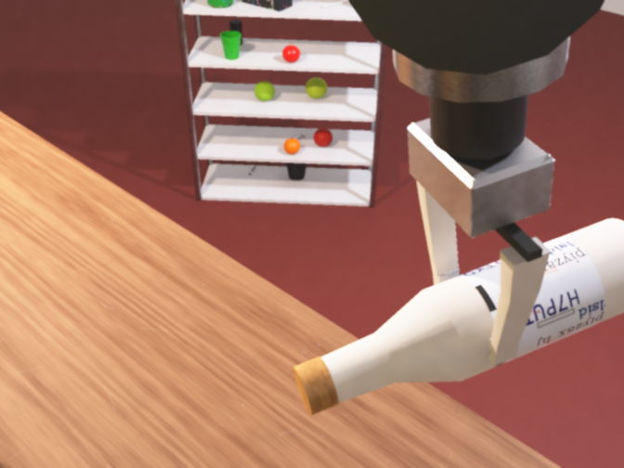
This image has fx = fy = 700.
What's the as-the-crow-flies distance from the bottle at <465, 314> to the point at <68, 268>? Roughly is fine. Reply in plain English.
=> In the real scene, the bottle at <465, 314> and the point at <68, 268> are separated by 57 centimeters, point to point.
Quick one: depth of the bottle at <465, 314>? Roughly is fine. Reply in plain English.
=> The range from the camera to the bottle at <465, 314> is 40 centimeters.
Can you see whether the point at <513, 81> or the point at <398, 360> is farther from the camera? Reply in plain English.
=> Given the point at <513, 81> and the point at <398, 360>, the farther one from the lens is the point at <398, 360>.
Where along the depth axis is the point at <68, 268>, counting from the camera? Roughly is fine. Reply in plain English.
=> The distance between the camera and the point at <68, 268> comes out to 84 centimeters.
